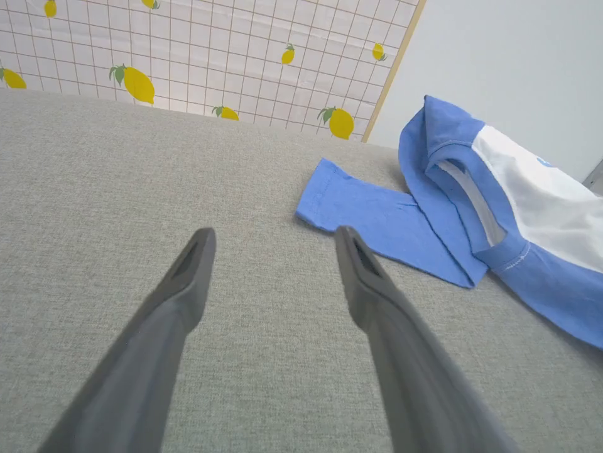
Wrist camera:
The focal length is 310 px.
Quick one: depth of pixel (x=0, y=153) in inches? 8.6
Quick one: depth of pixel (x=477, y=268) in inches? 10.2
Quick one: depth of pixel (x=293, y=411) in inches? 5.9
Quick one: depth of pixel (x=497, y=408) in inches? 7.3
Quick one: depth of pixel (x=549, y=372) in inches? 8.4
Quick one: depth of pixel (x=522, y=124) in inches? 48.7
